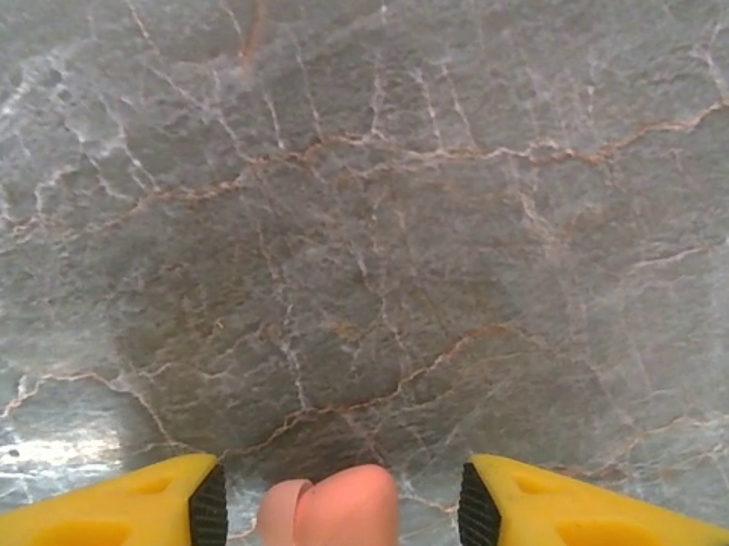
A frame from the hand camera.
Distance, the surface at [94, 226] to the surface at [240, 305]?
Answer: approximately 2.5 centimetres
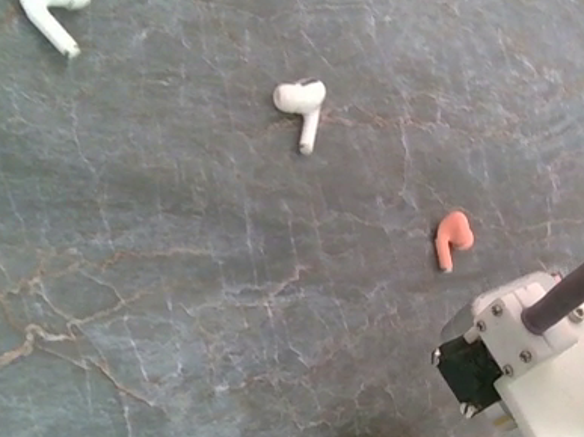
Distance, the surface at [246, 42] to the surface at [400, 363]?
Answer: approximately 16.1 centimetres
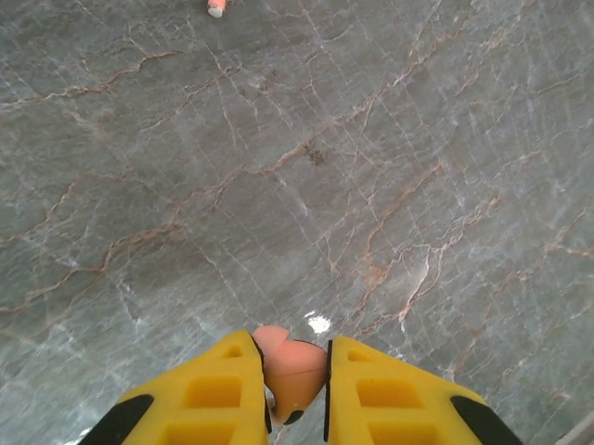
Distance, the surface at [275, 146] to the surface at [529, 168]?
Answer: approximately 16.0 centimetres
